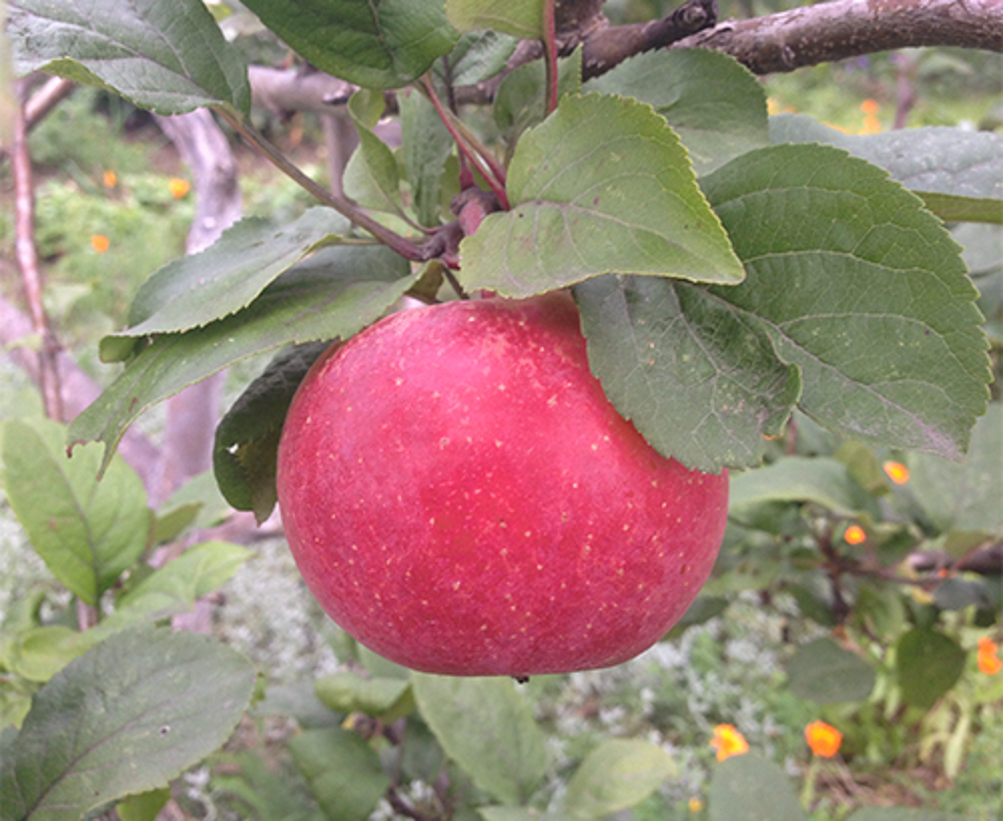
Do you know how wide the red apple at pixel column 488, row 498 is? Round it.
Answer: Just about 3 in.
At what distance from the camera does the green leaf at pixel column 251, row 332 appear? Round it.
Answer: Roughly 9 in from the viewpoint.
